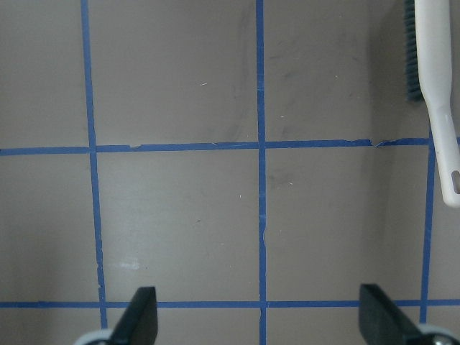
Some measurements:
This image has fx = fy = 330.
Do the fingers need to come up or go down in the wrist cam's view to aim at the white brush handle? Up
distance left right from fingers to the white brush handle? 22.2 cm right
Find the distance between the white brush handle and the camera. 39.0 cm
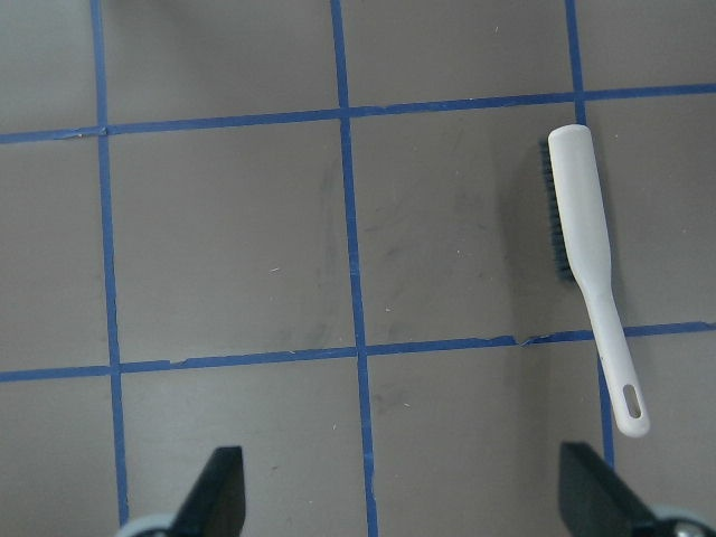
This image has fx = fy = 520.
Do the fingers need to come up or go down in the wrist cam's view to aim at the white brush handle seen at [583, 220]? Up
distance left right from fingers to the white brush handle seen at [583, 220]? 18.3 cm right
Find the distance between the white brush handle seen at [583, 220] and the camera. 46.0 cm
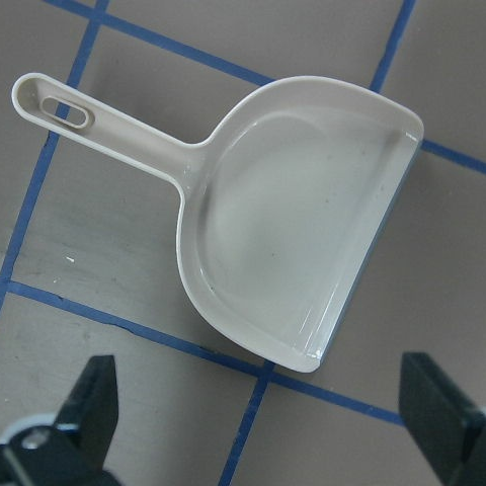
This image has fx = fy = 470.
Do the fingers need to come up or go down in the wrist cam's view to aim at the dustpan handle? Up
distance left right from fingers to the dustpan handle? 10.6 cm left
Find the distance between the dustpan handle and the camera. 32.4 cm
